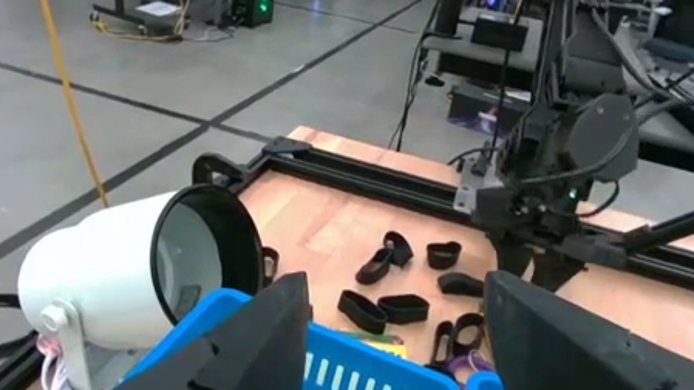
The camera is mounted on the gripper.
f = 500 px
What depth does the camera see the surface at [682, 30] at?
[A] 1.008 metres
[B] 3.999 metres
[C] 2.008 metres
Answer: B
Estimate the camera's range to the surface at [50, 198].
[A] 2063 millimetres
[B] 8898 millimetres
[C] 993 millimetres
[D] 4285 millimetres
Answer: A
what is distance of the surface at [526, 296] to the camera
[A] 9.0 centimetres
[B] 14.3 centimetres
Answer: A
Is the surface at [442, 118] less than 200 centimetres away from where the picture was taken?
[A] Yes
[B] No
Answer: B
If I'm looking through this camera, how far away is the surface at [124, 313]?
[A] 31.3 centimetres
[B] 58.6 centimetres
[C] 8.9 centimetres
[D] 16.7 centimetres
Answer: A
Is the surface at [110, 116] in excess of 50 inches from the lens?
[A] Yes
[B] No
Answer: A
